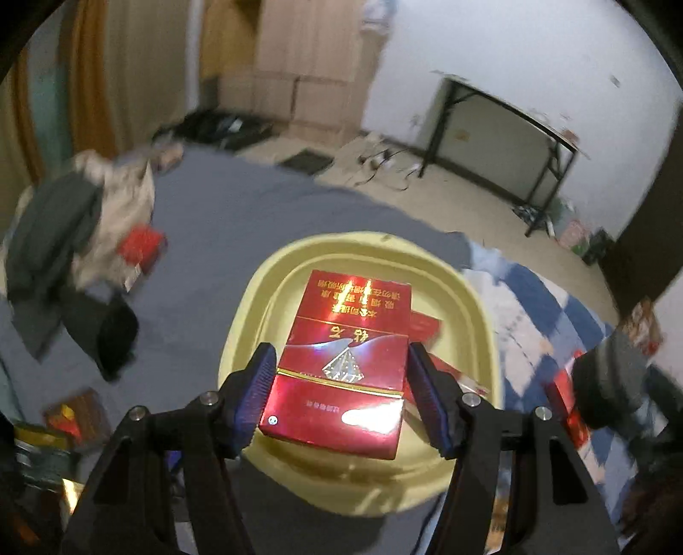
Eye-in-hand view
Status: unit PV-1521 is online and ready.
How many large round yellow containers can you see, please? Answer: Just one
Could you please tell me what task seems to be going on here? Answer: Picking up or placing a red box
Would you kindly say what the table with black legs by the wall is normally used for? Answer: It is normally used for putting things on.
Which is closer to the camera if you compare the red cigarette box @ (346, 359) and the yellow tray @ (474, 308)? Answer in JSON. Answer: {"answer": "red cigarette box"}
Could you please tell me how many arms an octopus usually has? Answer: An octopus usually has eight arms.
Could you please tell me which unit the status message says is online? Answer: The status message says that unit PV-1521 is online.
